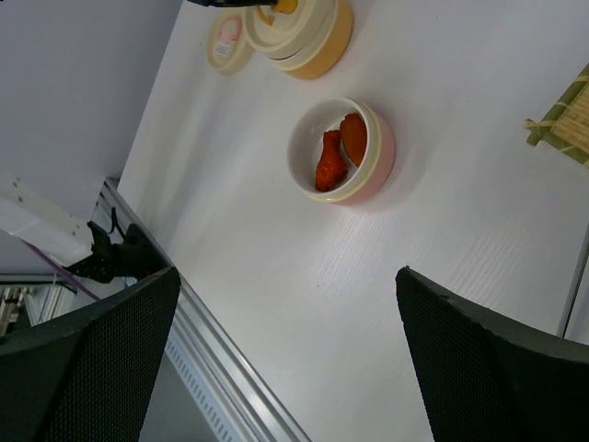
1. gap between jaw tips and the lid at pixel (279,34) (cm)? Roughly is fine. Digits only.
36
2. The food at pixel (332,168) closer than 10 centimetres to the fingertips?
No.
